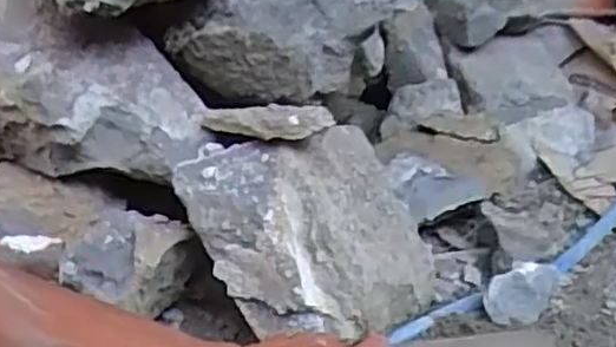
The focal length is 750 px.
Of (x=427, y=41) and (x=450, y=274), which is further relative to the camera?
(x=427, y=41)

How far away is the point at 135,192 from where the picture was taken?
73.7 cm

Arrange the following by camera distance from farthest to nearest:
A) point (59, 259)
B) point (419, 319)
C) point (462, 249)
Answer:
point (462, 249)
point (419, 319)
point (59, 259)

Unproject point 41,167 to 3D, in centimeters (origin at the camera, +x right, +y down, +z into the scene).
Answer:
(-24.7, -0.5, 70.3)

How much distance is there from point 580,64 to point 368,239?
0.570 meters

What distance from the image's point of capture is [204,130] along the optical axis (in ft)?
2.371

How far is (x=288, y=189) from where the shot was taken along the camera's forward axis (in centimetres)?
66.8

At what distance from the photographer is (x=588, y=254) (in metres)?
0.867

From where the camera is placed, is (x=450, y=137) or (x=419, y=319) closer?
(x=419, y=319)

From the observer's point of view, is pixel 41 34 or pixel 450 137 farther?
pixel 450 137

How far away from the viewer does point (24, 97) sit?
0.653 m

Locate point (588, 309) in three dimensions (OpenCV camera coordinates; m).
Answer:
(0.301, 0.147, 0.801)

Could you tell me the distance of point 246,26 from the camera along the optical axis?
735 millimetres

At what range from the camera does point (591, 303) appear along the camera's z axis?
0.810 m

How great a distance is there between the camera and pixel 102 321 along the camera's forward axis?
0.477 m

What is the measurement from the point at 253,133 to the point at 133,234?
14.6cm

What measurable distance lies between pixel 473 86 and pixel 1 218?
637 mm

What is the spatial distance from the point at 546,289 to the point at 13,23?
0.587 metres

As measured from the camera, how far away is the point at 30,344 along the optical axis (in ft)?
1.387

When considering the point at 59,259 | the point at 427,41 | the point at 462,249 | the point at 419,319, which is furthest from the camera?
the point at 427,41

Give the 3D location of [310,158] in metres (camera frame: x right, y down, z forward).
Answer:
(0.003, -0.013, 0.700)

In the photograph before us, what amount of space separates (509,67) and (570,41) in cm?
17.4

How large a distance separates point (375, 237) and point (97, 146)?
0.883 feet
